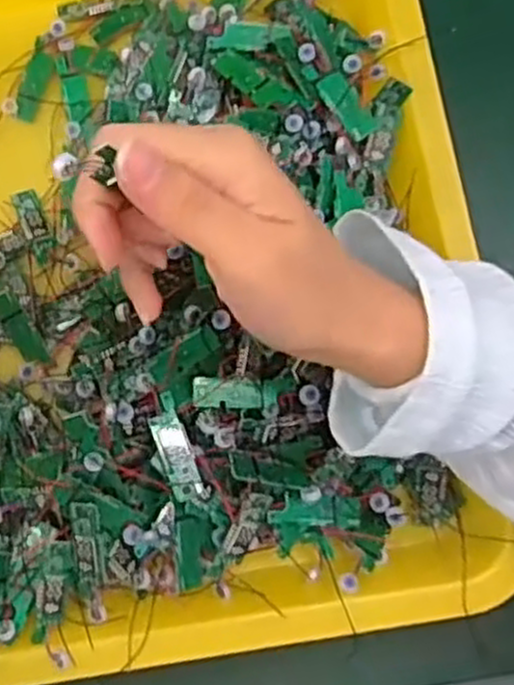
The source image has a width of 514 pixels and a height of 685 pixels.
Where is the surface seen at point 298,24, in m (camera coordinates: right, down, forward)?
(0.019, -0.156, 0.369)

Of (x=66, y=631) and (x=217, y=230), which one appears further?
(x=66, y=631)

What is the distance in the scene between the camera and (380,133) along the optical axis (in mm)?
357

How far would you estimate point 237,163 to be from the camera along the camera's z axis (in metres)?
0.224

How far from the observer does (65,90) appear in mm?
356

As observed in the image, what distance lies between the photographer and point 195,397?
0.321m

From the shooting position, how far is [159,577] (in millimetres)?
337

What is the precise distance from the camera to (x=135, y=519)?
1.060ft

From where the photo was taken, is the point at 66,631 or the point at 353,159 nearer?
the point at 66,631

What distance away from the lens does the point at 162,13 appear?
0.360 meters

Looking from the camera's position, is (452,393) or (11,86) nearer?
(452,393)

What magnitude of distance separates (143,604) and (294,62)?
25.3 cm

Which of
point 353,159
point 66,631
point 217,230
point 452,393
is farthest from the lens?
point 353,159

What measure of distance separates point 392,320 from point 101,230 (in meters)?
0.098

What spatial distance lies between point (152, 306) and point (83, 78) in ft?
0.520

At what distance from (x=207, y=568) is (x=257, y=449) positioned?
5.5 cm

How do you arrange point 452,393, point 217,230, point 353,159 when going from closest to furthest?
1. point 217,230
2. point 452,393
3. point 353,159

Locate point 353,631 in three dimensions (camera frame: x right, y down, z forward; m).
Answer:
(0.036, 0.116, 0.336)

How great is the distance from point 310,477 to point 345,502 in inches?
0.81

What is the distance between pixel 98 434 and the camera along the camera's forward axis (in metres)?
0.312

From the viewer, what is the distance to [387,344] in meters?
0.256

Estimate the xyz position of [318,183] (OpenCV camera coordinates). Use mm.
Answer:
(27, -74, 353)

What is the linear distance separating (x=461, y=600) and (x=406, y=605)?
22 millimetres
